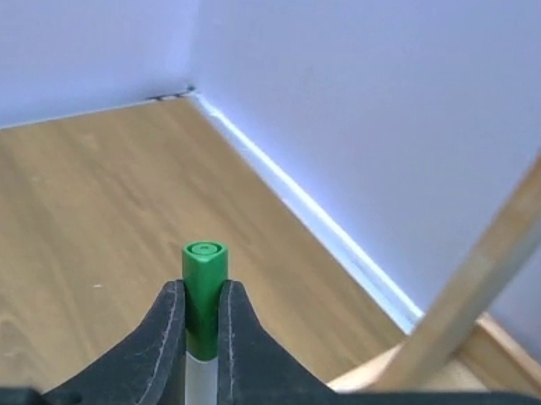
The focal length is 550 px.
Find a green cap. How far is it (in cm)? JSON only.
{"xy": [203, 258], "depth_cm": 13.7}
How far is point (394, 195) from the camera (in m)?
0.53
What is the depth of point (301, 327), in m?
0.49
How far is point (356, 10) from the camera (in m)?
0.50
